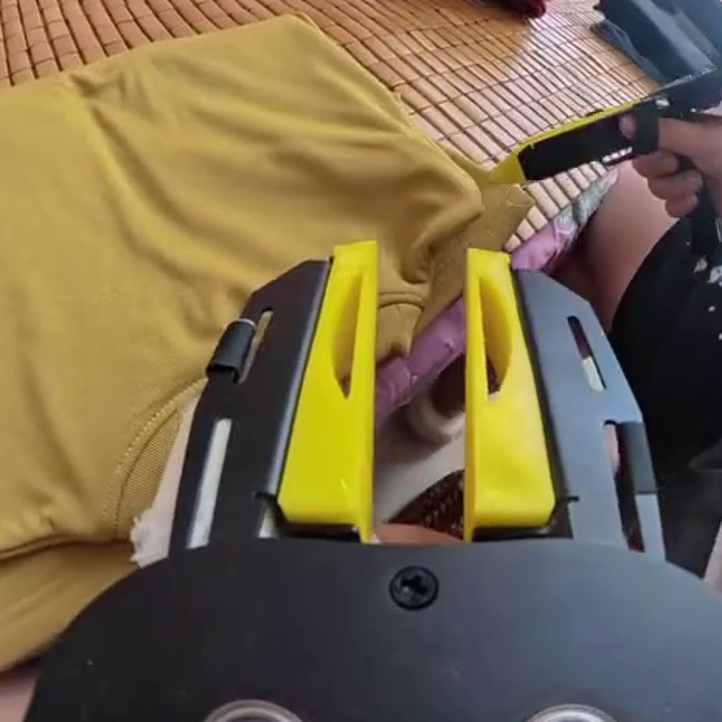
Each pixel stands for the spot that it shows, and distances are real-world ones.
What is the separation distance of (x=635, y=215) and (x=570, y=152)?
170 millimetres

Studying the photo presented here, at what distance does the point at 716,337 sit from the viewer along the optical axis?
0.227 metres

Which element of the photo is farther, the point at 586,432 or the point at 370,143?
the point at 370,143

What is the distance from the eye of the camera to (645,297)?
0.938ft

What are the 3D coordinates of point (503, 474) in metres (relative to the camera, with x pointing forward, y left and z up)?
(0.070, -0.023, -0.020)

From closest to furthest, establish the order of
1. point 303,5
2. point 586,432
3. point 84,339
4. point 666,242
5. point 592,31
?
point 586,432 → point 84,339 → point 666,242 → point 303,5 → point 592,31

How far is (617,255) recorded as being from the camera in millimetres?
348

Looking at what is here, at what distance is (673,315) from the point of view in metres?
0.260

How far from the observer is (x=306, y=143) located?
0.844 ft

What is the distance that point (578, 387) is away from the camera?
3.12 inches

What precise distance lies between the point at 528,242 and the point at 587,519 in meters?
0.316

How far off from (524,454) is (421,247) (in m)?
0.195

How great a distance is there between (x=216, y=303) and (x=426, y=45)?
376 millimetres

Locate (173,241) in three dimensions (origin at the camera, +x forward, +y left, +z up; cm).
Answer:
(24.7, 11.5, 6.6)

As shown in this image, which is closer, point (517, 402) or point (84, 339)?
point (517, 402)

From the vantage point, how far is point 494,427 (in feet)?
0.249

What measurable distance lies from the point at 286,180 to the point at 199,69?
125 millimetres

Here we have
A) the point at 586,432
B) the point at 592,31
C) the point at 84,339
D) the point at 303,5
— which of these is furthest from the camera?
the point at 592,31

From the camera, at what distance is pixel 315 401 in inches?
3.26

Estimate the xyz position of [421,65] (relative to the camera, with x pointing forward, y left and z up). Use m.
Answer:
(0.372, -0.055, 0.297)

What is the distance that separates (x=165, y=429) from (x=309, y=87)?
245 millimetres

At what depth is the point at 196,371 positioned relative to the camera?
0.226 meters

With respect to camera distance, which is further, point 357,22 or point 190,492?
point 357,22
